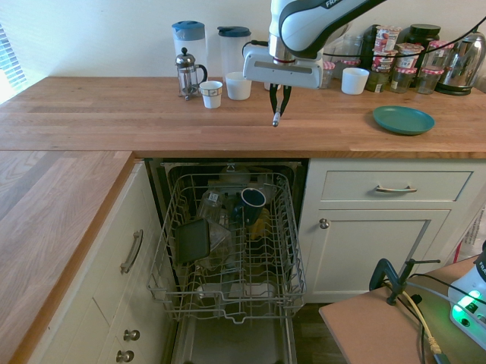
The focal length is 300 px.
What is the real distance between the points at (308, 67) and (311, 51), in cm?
17.0
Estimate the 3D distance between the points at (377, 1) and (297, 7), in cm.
13.0
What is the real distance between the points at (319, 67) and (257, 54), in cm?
15.0
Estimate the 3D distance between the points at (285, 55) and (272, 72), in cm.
6.8
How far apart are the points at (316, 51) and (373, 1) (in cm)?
11.8
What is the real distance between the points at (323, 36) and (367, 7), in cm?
7.9
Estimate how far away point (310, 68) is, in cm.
71.6
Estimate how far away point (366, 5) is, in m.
0.47
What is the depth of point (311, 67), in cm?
71.5
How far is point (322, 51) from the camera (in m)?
0.68
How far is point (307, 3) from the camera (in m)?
0.51
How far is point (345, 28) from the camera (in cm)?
59.0
